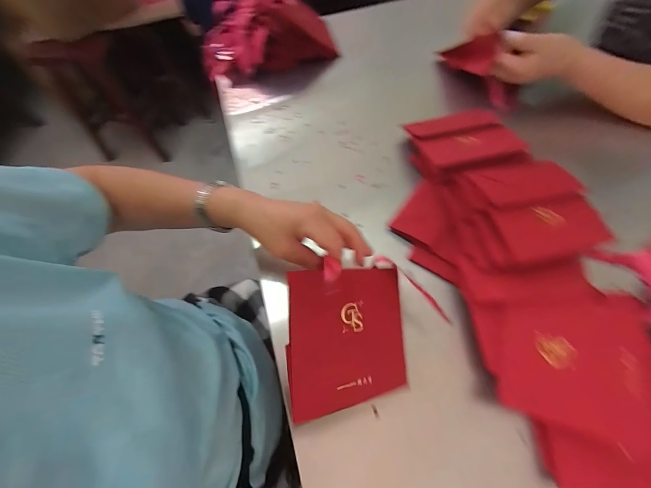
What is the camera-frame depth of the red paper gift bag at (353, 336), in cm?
29.6
